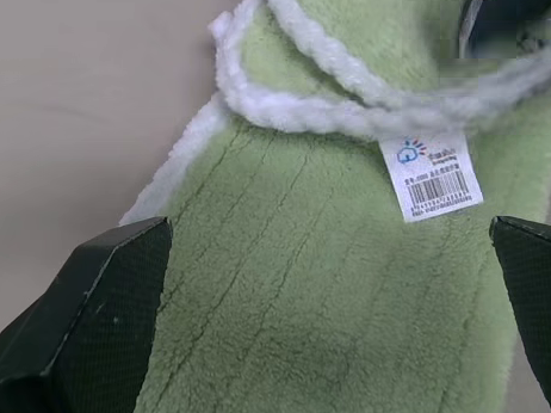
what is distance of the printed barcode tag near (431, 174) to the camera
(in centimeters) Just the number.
13.8
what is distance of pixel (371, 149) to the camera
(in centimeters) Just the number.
14.8
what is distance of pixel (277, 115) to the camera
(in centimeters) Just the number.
13.8
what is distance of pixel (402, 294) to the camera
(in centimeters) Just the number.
12.5
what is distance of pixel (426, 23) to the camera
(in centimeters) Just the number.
14.5
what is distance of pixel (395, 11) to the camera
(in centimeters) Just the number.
14.6
